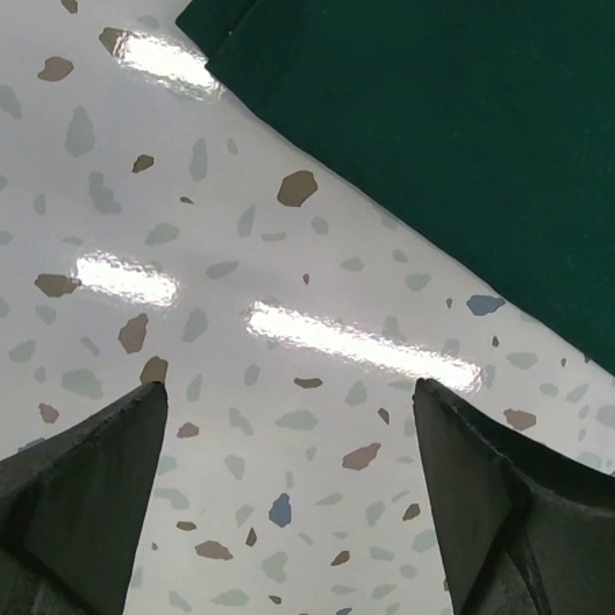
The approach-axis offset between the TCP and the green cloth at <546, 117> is 14 cm.
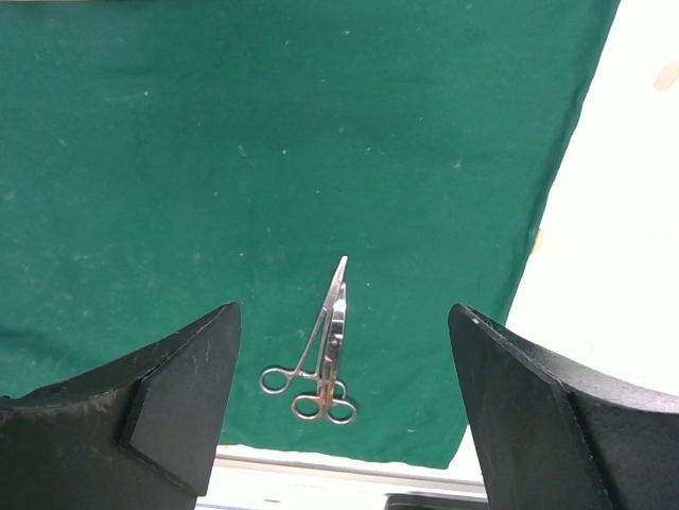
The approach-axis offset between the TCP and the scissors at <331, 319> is 8 cm.
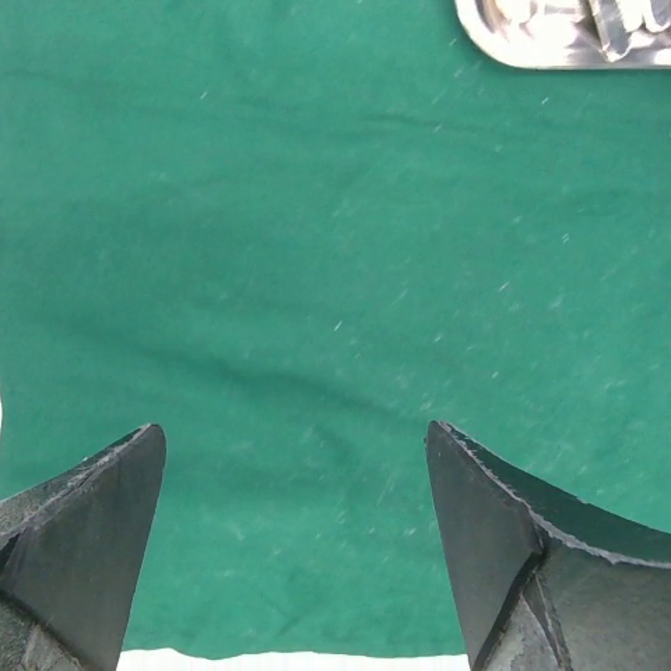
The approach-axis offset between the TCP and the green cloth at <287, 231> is 13 cm.
